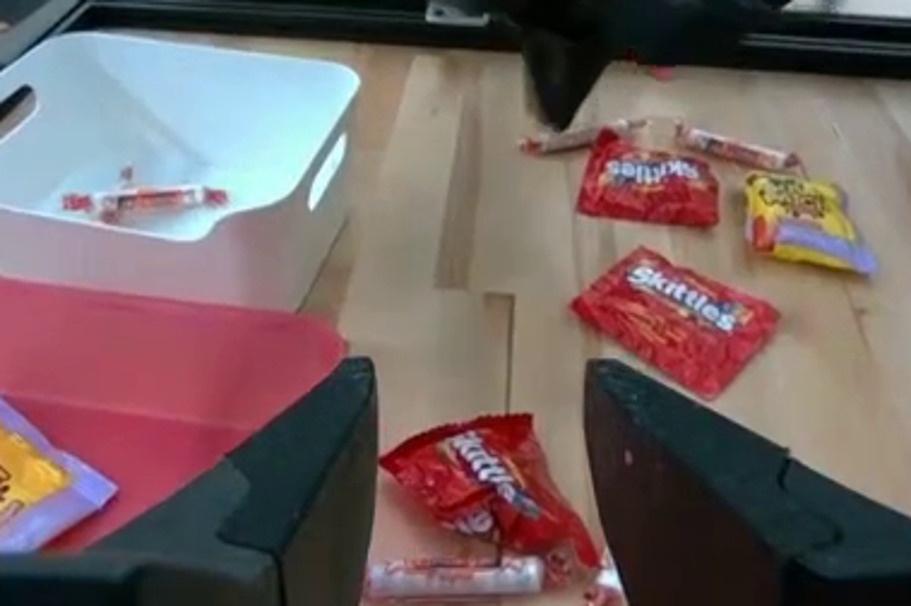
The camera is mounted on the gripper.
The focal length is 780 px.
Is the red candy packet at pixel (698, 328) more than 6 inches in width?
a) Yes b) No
b)
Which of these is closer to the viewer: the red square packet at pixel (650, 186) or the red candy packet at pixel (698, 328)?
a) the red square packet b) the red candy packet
b)
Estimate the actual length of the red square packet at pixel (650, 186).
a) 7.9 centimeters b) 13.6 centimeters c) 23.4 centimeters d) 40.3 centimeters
a)
